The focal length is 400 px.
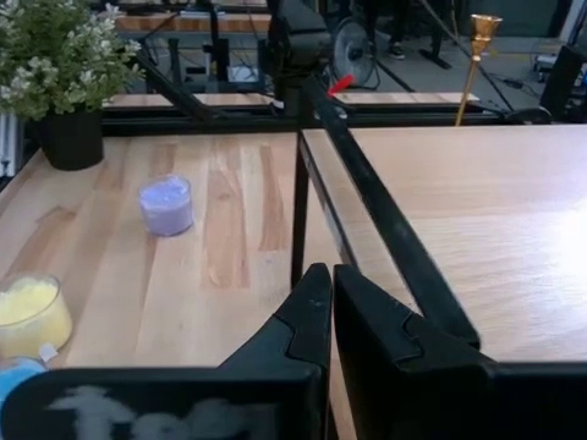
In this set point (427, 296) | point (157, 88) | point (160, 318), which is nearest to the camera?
point (427, 296)

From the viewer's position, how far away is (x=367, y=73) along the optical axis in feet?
10.952

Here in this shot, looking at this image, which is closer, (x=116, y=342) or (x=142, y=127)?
(x=116, y=342)

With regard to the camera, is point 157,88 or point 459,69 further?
point 459,69

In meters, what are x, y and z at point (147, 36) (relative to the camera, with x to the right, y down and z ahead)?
(-0.505, -0.638, 1.382)

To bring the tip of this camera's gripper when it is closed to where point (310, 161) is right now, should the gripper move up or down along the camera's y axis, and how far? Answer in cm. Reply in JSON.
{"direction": "up", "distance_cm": 5.2}

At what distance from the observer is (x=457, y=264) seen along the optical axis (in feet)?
0.522

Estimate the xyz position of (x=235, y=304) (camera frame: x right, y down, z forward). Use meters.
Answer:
(-0.048, 0.070, 0.331)

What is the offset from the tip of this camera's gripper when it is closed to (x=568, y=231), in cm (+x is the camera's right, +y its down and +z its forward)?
(11.4, -1.2, 7.2)

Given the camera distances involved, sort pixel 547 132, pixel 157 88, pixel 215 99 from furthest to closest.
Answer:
pixel 215 99, pixel 157 88, pixel 547 132

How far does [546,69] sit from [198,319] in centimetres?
466.7

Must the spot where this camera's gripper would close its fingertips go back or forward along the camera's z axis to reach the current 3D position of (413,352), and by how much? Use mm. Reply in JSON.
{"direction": "back", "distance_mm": 47}

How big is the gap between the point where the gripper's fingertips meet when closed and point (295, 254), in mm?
221

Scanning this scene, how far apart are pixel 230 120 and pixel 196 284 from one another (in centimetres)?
32.8

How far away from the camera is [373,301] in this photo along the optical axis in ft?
0.271

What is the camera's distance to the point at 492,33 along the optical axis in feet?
1.409

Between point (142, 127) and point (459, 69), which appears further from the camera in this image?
point (459, 69)

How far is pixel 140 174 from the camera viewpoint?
0.498 m

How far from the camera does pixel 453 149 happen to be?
0.248m

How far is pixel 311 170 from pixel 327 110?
0.139 ft

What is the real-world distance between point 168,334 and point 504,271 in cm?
24.1

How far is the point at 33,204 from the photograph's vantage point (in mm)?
434

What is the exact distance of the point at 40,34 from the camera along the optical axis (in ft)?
1.241

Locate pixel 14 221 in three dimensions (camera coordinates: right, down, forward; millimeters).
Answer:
(-284, 2, 409)

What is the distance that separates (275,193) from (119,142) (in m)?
0.255

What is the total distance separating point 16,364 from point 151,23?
1.403 m

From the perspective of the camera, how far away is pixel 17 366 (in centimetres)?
23.6
